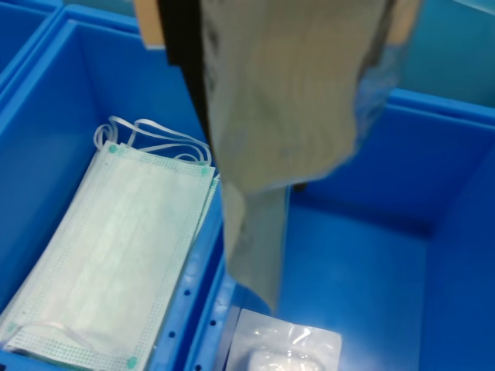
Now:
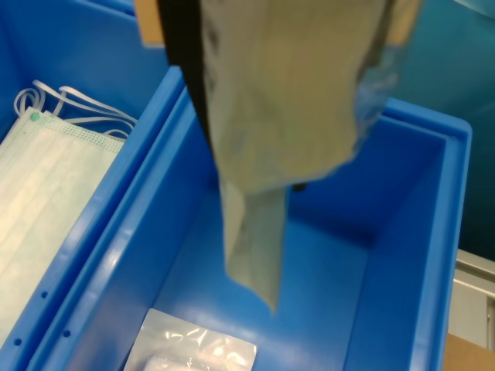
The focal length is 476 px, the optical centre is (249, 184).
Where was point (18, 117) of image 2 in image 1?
[97, 150]
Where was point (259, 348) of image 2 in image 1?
[342, 337]
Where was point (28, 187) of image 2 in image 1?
[118, 211]
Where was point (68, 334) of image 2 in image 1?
[214, 323]
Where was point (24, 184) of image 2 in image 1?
[114, 209]
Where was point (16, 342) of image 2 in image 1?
[170, 335]
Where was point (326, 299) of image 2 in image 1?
[395, 289]
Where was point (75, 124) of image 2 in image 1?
[148, 152]
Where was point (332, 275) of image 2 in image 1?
[397, 267]
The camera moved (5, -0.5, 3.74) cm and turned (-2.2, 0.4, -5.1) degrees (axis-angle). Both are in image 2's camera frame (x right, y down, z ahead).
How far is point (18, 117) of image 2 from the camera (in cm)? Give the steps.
In image 1: (97, 150)
Lens distortion: small
Without the rotation = (97, 150) rotated by (2.2, -0.4, 5.1) degrees = (97, 118)
Disparity in x = 97 - 18 = 79 px
Pixels from centre = 97 - 249 = -152 px
Depth = (focal length · move right - pixels from centre · move ahead) / disparity = (476 · 5 - (-152) · 3.74) / 79 = (2380 - (-568.48)) / 79 = 2948.48 / 79 = 37.3 cm
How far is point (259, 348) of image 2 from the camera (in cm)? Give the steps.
In image 1: (342, 337)
Lens distortion: small
Without the rotation = (342, 337) rotated by (2.2, -0.4, 5.1) degrees = (325, 324)
Disparity in x = 325 - 259 = 66 px
Pixels from centre = 325 - 249 = 76 px
Depth = (focal length · move right - pixels from centre · move ahead) / disparity = (476 · 5 - 76 · 3.74) / 66 = (2380 - 284.24) / 66 = 2095.76 / 66 = 31.8 cm
